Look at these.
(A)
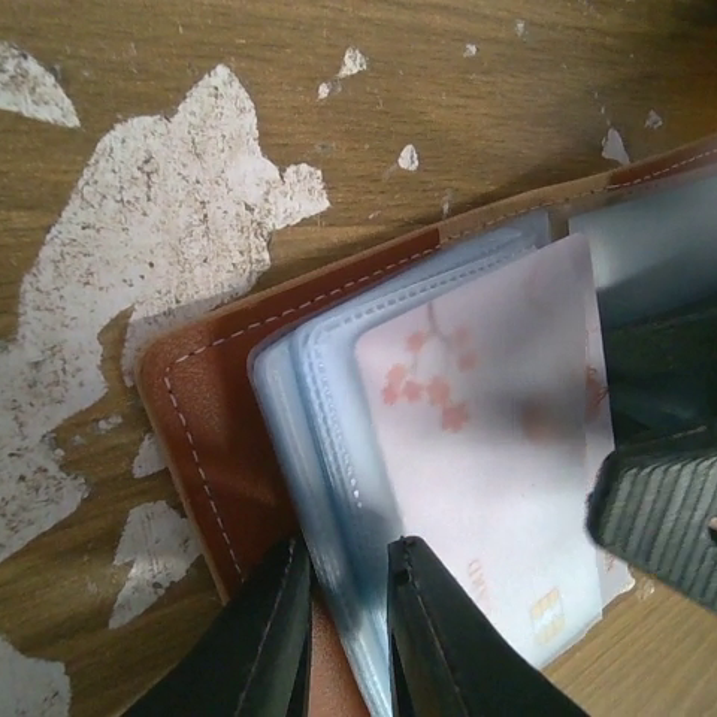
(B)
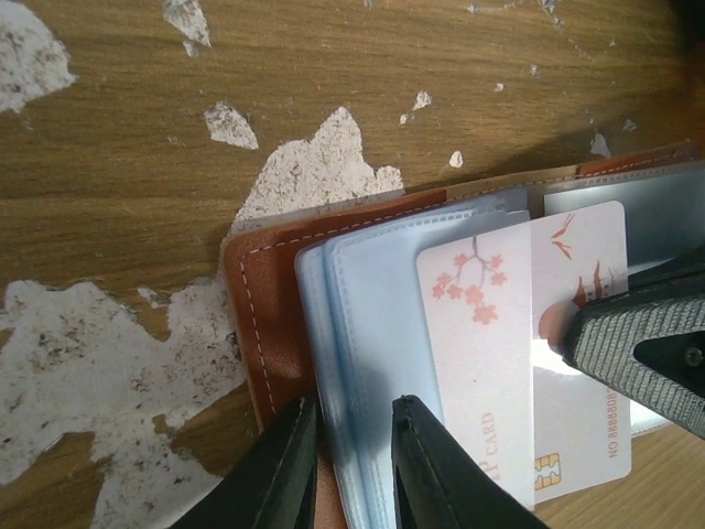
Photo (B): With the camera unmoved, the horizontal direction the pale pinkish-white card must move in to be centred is left.
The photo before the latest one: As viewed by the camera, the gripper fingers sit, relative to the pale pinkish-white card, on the left.
